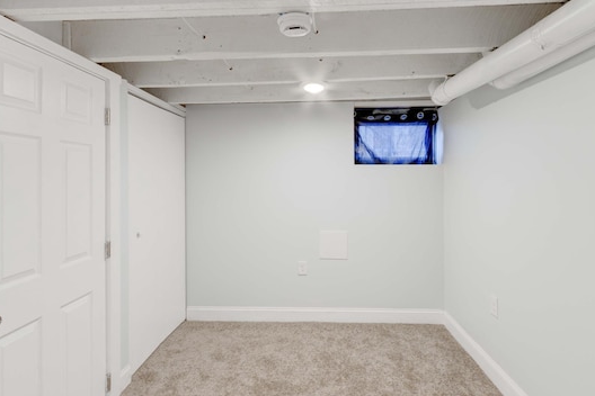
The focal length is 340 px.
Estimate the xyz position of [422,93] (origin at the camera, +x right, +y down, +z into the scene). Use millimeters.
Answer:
(1090, -912, 2878)

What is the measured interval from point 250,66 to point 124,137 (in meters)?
1.01

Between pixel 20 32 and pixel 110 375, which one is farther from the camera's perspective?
pixel 110 375

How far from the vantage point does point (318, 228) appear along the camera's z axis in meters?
3.39

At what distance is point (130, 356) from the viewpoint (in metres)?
2.50

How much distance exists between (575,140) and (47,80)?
2.54 m

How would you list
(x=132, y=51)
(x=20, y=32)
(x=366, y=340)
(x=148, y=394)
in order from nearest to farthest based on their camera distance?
(x=20, y=32)
(x=132, y=51)
(x=148, y=394)
(x=366, y=340)

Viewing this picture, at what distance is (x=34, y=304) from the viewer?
1.63m

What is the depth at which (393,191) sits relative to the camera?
3306 millimetres

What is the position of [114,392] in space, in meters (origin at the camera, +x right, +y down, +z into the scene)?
(-1.16, 1.23, 2.25)

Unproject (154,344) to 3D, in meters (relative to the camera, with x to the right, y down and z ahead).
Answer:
(-1.17, 1.21, 2.90)

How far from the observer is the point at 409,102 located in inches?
129

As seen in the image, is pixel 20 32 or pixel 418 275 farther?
pixel 418 275

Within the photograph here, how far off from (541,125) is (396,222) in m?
1.70

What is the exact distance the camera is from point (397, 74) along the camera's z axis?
2.29 metres

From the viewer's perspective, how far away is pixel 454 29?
1754 mm

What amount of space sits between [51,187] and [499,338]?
110 inches

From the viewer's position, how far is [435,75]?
229cm

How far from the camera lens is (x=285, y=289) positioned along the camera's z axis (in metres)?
3.45

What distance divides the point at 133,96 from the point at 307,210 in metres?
1.80

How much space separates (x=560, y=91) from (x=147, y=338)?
319 cm

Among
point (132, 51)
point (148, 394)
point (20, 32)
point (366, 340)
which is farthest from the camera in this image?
point (366, 340)
